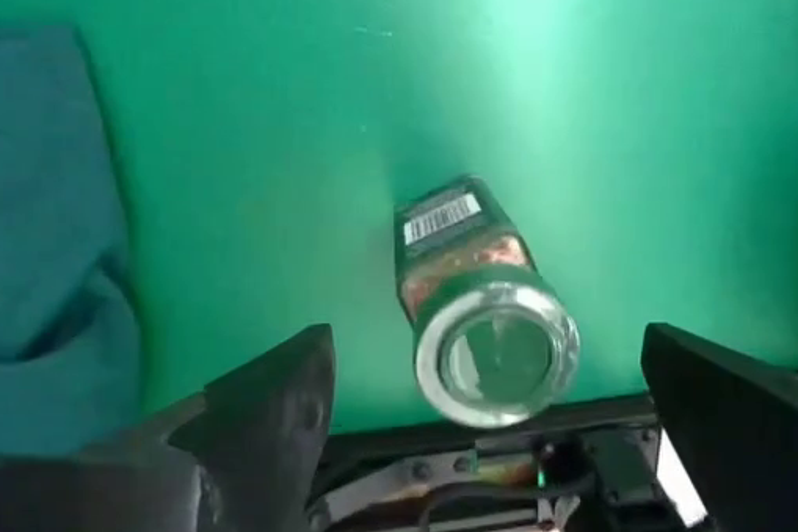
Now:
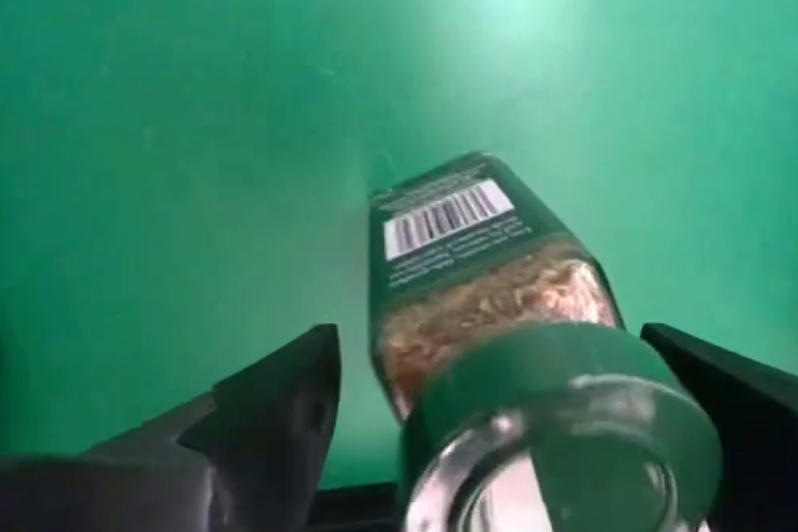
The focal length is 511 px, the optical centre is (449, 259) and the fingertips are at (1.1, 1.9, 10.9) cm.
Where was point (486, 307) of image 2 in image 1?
[458, 263]
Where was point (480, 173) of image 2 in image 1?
[465, 189]
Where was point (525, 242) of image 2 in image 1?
[483, 228]
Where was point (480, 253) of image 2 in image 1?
[458, 236]
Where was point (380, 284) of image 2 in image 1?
[401, 258]
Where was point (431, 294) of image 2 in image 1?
[429, 259]
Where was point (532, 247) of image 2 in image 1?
[486, 231]
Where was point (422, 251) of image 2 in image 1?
[426, 238]
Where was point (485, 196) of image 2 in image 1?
[466, 204]
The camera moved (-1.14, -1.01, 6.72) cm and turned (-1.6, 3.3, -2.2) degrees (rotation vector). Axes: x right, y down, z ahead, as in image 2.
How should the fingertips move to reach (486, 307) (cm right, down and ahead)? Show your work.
In image 1: (458, 263)
Lens distortion: small
With the camera's turn undone = (458, 263) rotated by (1.6, -3.3, 2.2) degrees = (429, 249)
Shift in y = 249 - 307 = -58 px
Pixels from centre = 249 - 259 = -10 px
Depth = (focal length * move down - pixels from centre * move ahead) / shift = (511 * (-1.01) - (-10) * 6.72) / (-58) = (-516.11 - (-67.2)) / (-58) = -448.91 / (-58) = 7.7 cm
Right of the camera = (x - centre x) * depth / focal length = (486 - 449) * 7.7 / 511 = 0.6 cm
Down from the camera = (y - centre y) * depth / focal length = (307 - 259) * 7.7 / 511 = 0.7 cm
From the fingertips = (right, down, depth) - fingertips = (0.6, 0.7, 7.7) - (1.1, 1.9, 10.9) = (-0.5, -1.2, -3.2) cm
Between the fingers? no
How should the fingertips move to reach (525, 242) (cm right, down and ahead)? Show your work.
In image 1: (483, 228)
Lens distortion: small
With the camera's turn undone = (483, 228) rotated by (1.6, -3.3, 2.2) degrees = (455, 214)
Shift in x = 455 - 525 = -70 px
Pixels from centre = 455 - 449 = 6 px
Depth = (focal length * move right - pixels from centre * move ahead) / shift = (511 * (-1.14) - 6 * 6.72) / (-70) = (-582.54 - 40.32) / (-70) = -622.86 / (-70) = 8.9 cm
Right of the camera = (x - centre x) * depth / focal length = (525 - 449) * 8.9 / 511 = 1.3 cm
Down from the camera = (y - centre y) * depth / focal length = (242 - 259) * 8.9 / 511 = -0.3 cm
From the fingertips = (right, down, depth) - fingertips = (1.3, -0.3, 8.9) - (1.1, 1.9, 10.9) = (0.2, -2.2, -2.0) cm
Between the fingers? no
